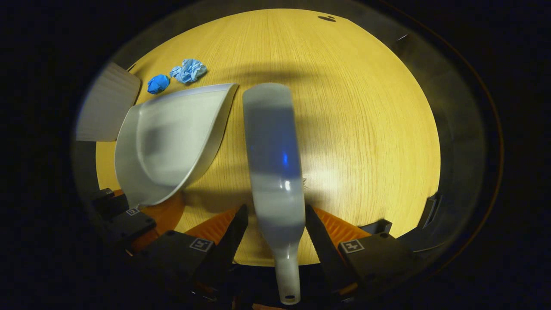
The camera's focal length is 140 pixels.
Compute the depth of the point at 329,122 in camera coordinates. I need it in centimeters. 13.7 centimeters
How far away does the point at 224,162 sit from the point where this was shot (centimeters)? 14.3 centimeters
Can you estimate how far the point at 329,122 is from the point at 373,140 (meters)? 0.062 meters
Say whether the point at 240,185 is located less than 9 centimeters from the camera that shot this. nope
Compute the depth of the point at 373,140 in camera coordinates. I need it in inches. 5.3 inches
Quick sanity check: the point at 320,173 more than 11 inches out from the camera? nope
